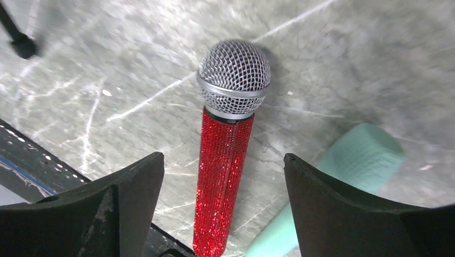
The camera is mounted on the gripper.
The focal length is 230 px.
nearest to tool tip (the teal microphone at column 357, row 160 vs the red microphone at column 231, row 85): the red microphone
